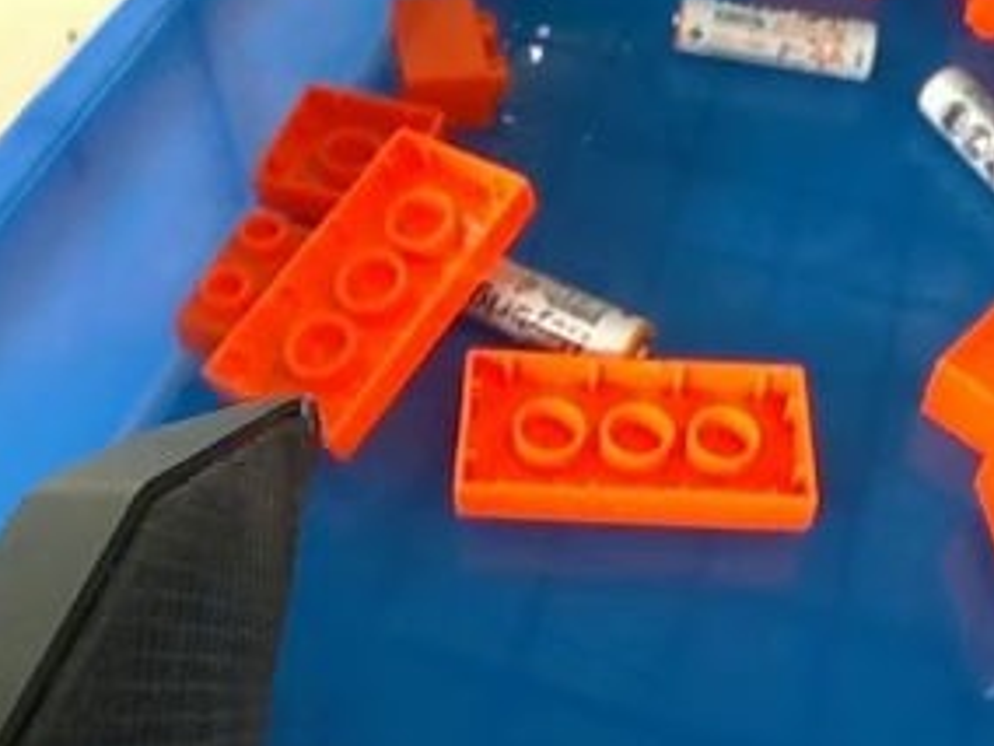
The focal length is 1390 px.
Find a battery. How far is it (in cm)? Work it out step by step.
Location: (831, 47)
Endpoints: (675, 21), (872, 53)
Size in pixels = √((872 - 675)² + (53 - 21)²) = 200 px
Actual size ≈ 4.4 cm
Depth = focal length · actual size / size in pixels = 1390 · 4.4 / 200 = 30.6 cm
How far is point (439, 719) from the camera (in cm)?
20.6
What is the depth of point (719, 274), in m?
0.272
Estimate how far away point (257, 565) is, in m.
0.088
